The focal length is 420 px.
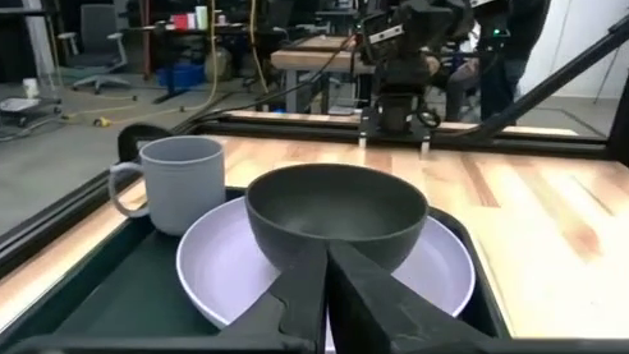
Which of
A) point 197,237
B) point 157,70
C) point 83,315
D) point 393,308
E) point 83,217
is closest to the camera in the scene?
point 393,308

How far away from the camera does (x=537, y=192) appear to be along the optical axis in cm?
58.9

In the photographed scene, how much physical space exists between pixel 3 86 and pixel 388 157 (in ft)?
17.013

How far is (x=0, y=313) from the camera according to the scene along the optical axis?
32.1 centimetres

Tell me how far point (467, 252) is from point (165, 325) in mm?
262

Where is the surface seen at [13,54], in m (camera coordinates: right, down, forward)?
(-3.309, -1.351, 4.364)

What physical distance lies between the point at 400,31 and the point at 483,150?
30.3 cm

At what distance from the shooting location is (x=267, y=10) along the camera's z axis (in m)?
4.676

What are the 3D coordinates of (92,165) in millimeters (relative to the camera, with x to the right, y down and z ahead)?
(-1701, -88, 3075)

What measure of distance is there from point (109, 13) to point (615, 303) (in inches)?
209.13

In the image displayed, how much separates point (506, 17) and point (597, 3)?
177.90 inches

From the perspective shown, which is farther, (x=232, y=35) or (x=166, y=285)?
(x=232, y=35)

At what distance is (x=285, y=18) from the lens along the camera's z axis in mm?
4673

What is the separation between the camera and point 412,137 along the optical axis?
2.431 ft

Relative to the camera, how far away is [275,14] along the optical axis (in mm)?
4672

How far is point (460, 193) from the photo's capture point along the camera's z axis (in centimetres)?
57.6

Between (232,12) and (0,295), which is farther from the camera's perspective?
(232,12)

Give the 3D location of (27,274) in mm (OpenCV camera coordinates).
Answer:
(-270, 91, 370)

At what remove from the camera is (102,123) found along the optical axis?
157.40 inches

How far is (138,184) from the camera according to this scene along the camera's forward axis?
1.845 feet

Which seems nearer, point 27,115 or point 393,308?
point 393,308

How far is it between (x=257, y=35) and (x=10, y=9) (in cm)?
250.5

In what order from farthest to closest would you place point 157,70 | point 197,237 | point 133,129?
point 157,70, point 133,129, point 197,237
